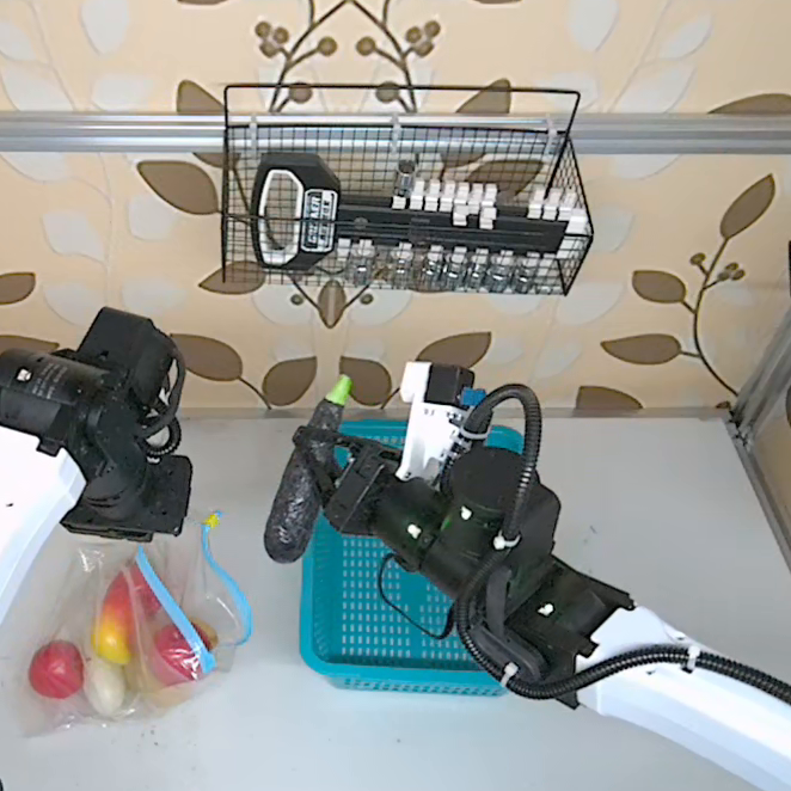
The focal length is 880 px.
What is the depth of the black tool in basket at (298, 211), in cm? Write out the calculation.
True size ≈ 11.6 cm
Endpoints: (298, 152), (298, 270)
Size in the image = 270 − 152 = 118 px
Distance from the camera = focal length × true size / size in the image = 880 × 11.6 / 118 = 86.5 cm
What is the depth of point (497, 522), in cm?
54.7
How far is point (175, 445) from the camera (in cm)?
67.9
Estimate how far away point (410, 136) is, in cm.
92.0
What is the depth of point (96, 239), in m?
1.05
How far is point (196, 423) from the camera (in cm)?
121.4
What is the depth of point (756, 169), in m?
0.98
